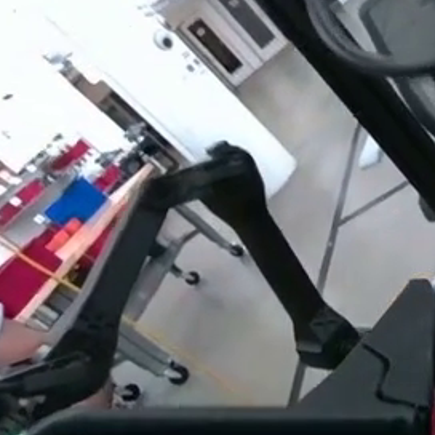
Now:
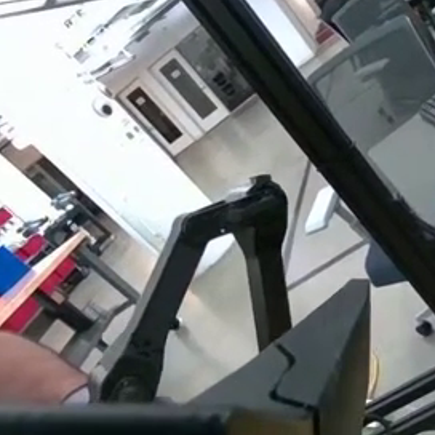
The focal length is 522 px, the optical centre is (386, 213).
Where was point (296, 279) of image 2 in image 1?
[351, 211]
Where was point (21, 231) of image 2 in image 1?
[99, 161]
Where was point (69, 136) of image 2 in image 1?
[135, 70]
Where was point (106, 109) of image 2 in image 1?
[166, 42]
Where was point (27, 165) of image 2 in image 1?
[101, 98]
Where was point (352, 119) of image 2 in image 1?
[407, 48]
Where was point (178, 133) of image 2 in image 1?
[238, 63]
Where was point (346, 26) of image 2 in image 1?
out of view
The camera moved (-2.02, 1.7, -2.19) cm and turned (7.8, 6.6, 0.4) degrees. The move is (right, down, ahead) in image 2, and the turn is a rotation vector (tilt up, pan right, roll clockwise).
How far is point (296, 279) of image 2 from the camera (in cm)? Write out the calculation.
In image 1: (351, 211)
Lens distortion: small
Without the rotation = (351, 211) rotated by (-7.8, -6.6, -0.4) degrees = (289, 284)
Parallax in x = 289 − 296 = -7 px, too small to triangulate
Depth by eye ≈ 344.2 cm
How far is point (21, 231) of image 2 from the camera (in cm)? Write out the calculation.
In image 1: (99, 161)
Lens distortion: small
Without the rotation = (99, 161) rotated by (-7.8, -6.6, -0.4) degrees = (16, 233)
Parallax in x = 16 − 21 = -5 px, too small to triangulate
Depth by eye ≈ 411.3 cm
